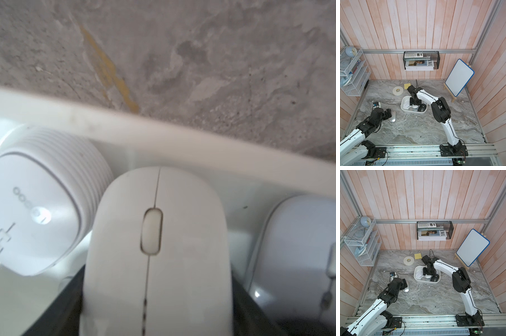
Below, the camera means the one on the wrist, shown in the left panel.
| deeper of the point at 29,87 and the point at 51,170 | point at 29,87 |
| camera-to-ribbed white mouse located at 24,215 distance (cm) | 8.3 |
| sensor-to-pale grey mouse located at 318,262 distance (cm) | 9.0 |
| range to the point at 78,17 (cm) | 9.0 |
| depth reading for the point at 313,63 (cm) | 9.1 |
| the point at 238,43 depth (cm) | 9.0 |
